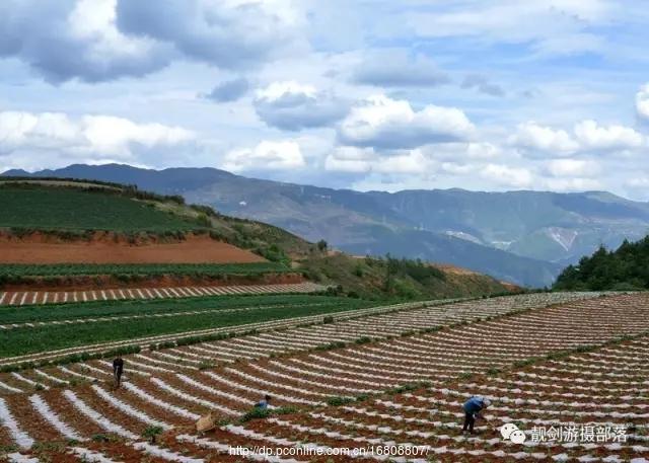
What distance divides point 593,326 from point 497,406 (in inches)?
641

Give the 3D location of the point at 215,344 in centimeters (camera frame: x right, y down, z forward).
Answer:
(-523, 545, 3653)

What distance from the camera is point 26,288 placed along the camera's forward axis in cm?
6612

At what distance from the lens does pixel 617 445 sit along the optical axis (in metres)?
13.3

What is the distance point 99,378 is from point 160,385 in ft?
11.5

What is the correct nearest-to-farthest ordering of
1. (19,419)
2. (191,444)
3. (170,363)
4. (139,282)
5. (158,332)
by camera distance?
(191,444)
(19,419)
(170,363)
(158,332)
(139,282)

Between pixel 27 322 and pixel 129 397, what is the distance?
26.3 metres

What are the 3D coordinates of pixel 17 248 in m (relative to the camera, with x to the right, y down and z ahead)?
(-32.01, 1.80, 79.50)

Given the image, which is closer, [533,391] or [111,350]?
[533,391]

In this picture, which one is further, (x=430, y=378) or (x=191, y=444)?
(x=430, y=378)

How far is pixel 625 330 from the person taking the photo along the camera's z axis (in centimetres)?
3000

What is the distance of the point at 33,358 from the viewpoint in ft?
114

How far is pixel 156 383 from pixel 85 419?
4.95 meters

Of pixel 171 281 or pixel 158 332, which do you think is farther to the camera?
pixel 171 281

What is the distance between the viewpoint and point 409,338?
34.0 meters

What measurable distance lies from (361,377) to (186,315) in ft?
96.7

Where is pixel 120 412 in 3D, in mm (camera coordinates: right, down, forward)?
(-5939, 5276, 22141)

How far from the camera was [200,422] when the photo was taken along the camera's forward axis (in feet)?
58.5

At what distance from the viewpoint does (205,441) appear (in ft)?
56.2

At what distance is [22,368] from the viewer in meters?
31.7

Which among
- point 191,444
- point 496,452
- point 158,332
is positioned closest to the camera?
point 496,452

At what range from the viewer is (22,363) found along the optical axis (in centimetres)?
3278

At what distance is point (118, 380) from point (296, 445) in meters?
11.8
